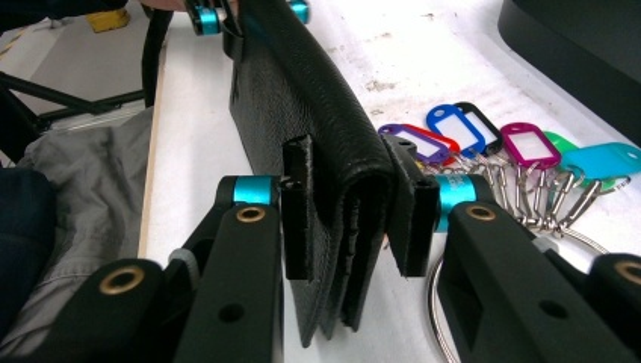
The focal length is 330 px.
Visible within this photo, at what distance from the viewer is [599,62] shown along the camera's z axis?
0.622 feet

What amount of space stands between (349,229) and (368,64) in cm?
21.1

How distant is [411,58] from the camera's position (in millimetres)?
269

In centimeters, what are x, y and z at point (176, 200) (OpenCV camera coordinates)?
(-9.2, 1.2, 21.0)

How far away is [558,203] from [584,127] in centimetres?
7.0

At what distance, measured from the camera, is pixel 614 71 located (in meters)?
0.18

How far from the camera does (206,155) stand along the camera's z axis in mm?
232

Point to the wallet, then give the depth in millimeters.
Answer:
(318, 129), 101 millimeters

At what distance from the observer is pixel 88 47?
1.62m

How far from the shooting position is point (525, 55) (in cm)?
24.3

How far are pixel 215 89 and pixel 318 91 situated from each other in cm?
20.1

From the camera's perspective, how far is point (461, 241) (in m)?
0.07

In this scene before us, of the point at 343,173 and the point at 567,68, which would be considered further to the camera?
the point at 567,68

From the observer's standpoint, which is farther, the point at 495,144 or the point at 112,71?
the point at 112,71

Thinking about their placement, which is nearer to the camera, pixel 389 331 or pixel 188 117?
pixel 389 331

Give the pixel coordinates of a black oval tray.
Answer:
[575,38]

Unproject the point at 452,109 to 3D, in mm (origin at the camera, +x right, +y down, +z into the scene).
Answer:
(86, -46, 214)

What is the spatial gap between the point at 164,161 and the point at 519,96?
0.25 metres

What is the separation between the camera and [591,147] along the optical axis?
0.592 feet
